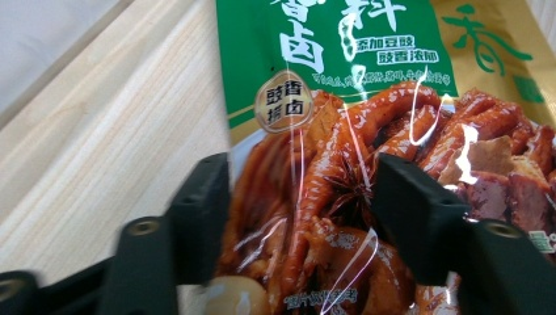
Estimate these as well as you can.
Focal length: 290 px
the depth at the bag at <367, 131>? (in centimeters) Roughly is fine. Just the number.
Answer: 10
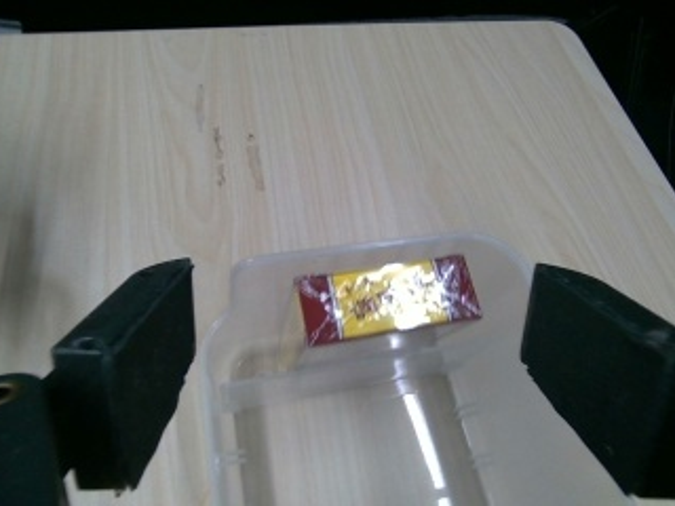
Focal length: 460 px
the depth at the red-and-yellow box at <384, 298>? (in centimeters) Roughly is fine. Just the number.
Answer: 15
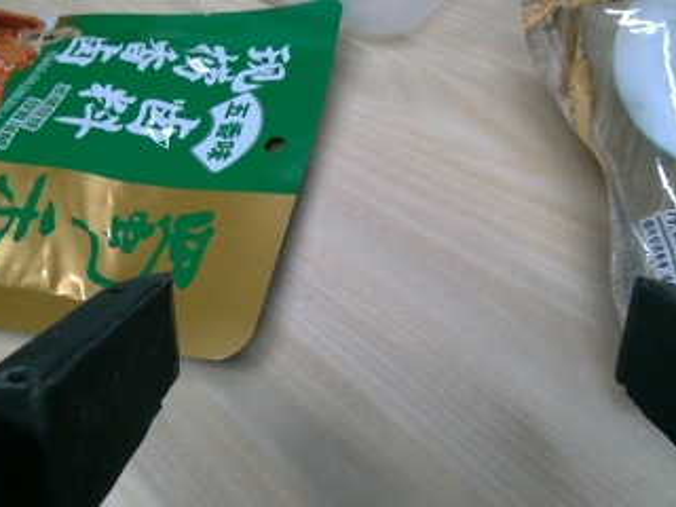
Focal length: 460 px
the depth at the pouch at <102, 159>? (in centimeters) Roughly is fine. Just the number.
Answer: 17
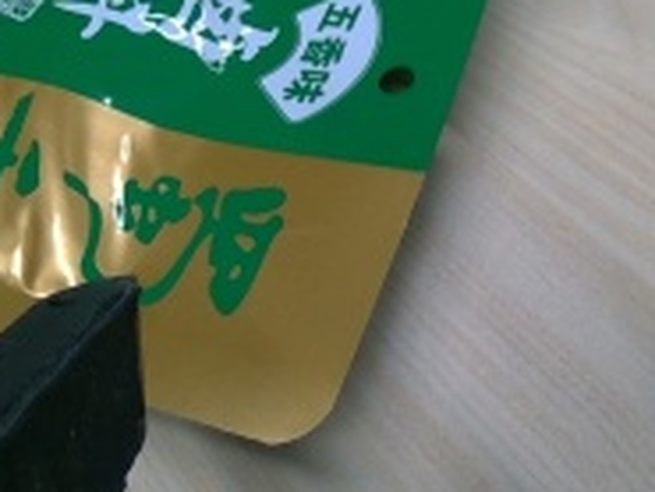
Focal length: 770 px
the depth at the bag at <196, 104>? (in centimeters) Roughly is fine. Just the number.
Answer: 17
